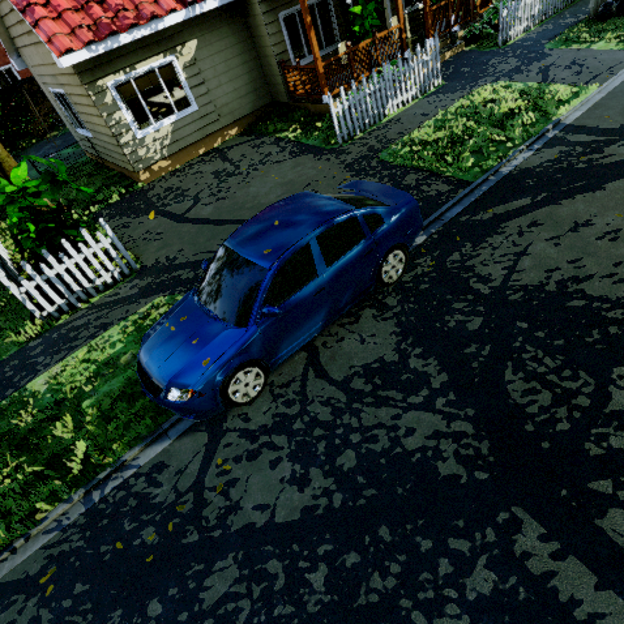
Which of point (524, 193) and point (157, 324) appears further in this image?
point (524, 193)

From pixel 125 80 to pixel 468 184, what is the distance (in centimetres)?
929

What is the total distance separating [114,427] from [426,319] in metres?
4.52

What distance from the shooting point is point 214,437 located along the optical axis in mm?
5191

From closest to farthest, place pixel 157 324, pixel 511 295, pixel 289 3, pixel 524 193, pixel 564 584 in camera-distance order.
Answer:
pixel 564 584 → pixel 511 295 → pixel 157 324 → pixel 524 193 → pixel 289 3

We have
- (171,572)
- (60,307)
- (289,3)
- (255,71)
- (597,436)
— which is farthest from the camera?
(255,71)

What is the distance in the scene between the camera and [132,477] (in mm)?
5138

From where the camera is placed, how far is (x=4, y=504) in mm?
5221

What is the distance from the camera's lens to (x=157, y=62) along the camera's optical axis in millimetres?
11851

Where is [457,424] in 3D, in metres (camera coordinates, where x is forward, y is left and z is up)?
(4.31, -1.57, -1.22)

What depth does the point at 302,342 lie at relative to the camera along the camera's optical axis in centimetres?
561

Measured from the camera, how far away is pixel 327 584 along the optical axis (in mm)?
3545

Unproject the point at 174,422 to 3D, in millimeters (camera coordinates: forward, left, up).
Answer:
(5562, 1804, -1480)

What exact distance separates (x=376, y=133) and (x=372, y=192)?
5184 mm

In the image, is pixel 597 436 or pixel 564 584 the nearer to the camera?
pixel 564 584

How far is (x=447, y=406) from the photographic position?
4512mm

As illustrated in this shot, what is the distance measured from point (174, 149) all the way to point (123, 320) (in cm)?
717

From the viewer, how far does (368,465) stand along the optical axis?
4.27 metres

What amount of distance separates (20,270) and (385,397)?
32.0 feet

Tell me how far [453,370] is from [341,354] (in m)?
1.50

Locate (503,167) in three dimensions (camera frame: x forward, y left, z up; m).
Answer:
(8.08, -3.73, 2.76)

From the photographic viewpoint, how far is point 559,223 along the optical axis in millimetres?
6296
